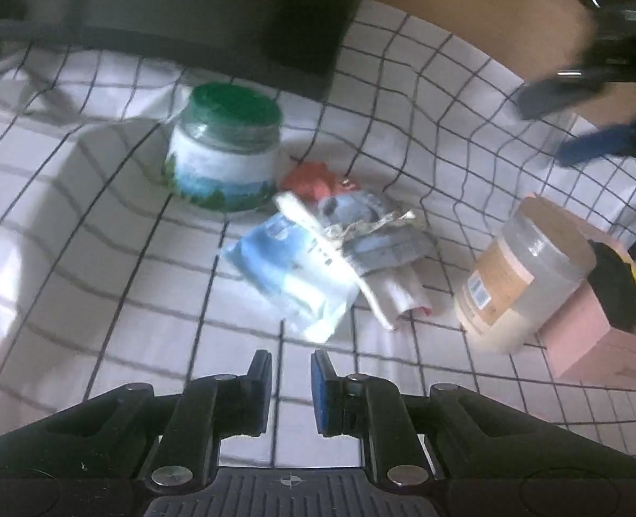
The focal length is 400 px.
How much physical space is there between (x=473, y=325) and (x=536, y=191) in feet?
0.975

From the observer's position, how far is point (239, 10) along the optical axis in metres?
0.242

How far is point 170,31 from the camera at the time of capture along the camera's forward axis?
247mm

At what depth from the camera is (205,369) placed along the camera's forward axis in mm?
196

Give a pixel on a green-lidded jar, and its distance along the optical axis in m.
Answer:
(224, 151), 0.238 m

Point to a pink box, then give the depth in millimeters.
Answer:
[619, 337], 257 millimeters

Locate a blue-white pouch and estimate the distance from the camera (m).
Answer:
[294, 279], 0.246 m

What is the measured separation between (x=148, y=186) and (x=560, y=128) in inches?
18.60

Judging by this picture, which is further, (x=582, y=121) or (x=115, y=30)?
(x=582, y=121)

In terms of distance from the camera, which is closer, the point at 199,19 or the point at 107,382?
the point at 107,382

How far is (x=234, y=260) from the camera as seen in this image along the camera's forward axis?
24.0 cm

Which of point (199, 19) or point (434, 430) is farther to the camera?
point (199, 19)

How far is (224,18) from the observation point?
0.245 m

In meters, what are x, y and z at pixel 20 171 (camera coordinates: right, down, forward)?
(-0.177, -0.053, 0.186)

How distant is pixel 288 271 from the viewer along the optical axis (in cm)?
24.9

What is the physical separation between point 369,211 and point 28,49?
1.238ft

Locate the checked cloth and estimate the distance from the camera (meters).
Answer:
(21, 231), 0.167 meters

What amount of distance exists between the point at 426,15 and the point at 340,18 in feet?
0.577

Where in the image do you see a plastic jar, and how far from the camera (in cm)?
(518, 274), 24.7 cm

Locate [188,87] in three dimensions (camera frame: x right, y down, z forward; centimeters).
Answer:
(-11.4, -15.4, 32.1)

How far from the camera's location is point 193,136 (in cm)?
23.7

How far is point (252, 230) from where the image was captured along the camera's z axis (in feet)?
0.866
